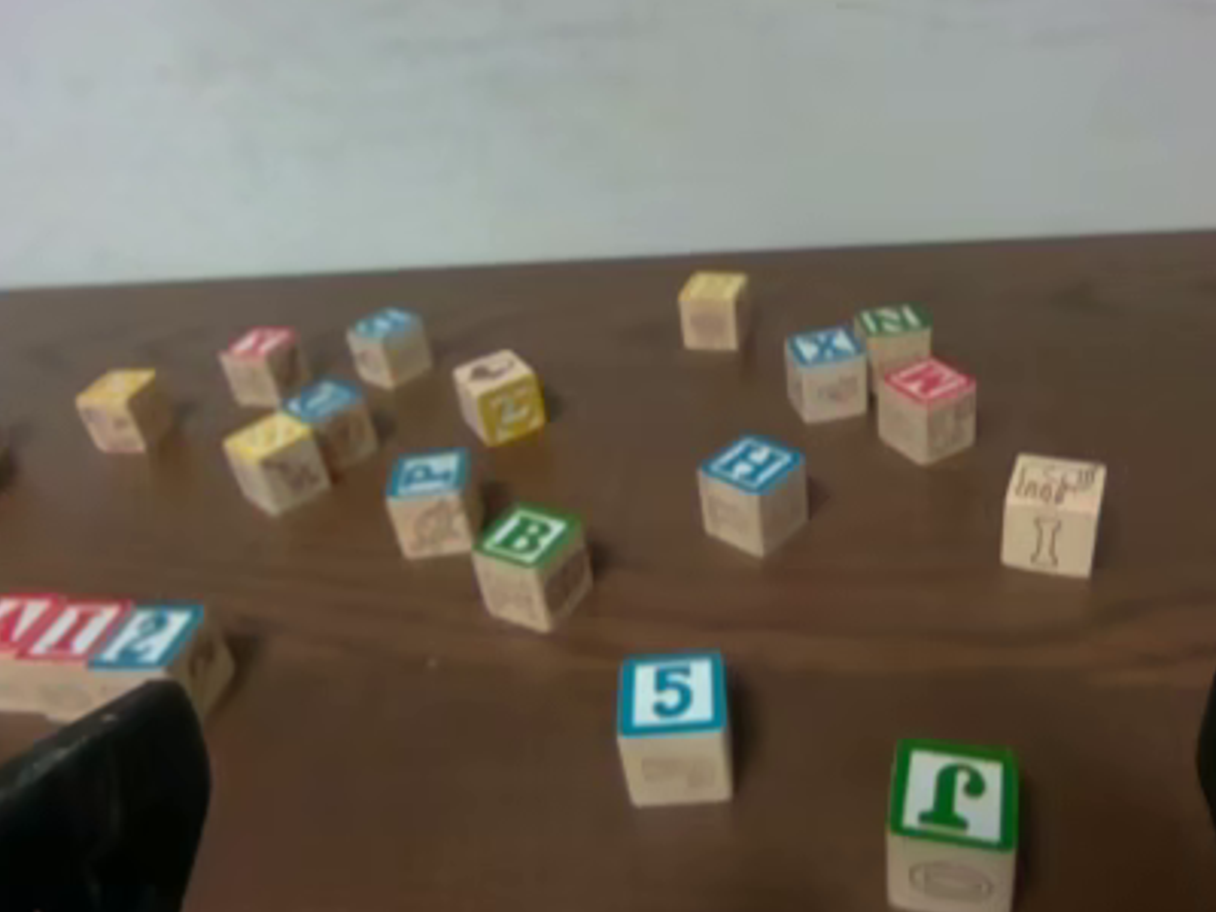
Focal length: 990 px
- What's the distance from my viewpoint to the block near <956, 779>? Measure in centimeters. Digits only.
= 24.4
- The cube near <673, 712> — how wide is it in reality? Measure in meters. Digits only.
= 0.030
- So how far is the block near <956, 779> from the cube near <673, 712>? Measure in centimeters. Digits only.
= 7.7
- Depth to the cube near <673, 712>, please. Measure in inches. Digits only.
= 10.8
